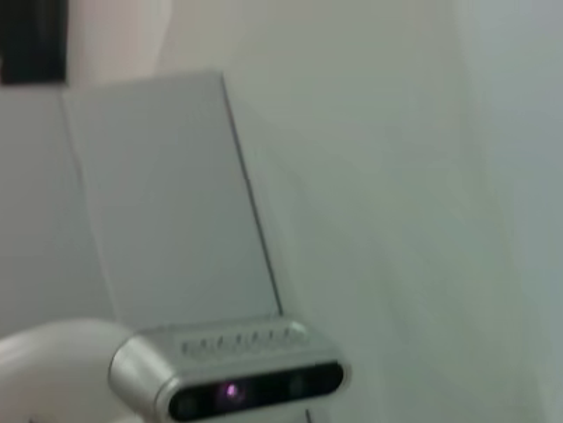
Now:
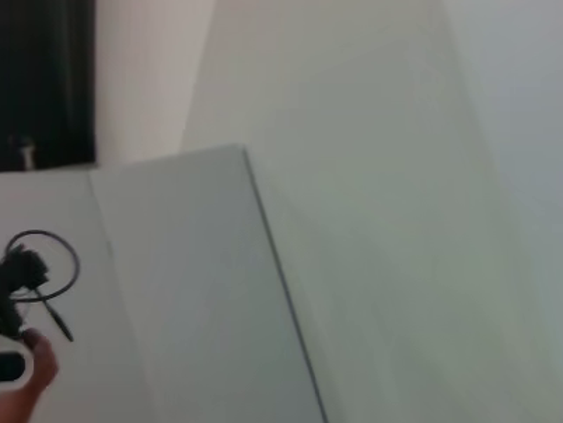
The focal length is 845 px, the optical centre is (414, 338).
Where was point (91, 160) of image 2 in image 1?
[61, 77]
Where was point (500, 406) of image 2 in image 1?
[466, 345]
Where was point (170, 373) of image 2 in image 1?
[139, 299]
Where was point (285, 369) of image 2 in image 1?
[255, 300]
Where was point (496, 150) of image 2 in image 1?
[474, 90]
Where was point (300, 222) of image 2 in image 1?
[275, 152]
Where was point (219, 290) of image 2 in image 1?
[191, 218]
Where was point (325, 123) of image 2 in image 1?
[304, 53]
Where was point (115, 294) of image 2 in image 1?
[85, 217]
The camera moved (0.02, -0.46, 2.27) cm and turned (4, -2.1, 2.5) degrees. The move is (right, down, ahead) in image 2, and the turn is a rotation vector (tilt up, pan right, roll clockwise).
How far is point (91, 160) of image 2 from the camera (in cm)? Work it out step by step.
Same point in image 1: (61, 77)
Lens distortion: small
With the camera's turn undone = (61, 77) rotated by (-4, 2.1, -2.5) degrees = (93, 158)
Shift in x = 93 - 91 = 2 px, too small to triangulate
Depth by eye ~ 322.4 cm
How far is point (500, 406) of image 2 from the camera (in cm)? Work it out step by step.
Same point in image 1: (466, 345)
Lens distortion: small
With the camera's turn undone = (466, 345) rotated by (-4, 2.1, -2.5) degrees = (499, 401)
Shift in y = 401 - 406 = -5 px, too small to triangulate
Depth by eye ~ 104.8 cm
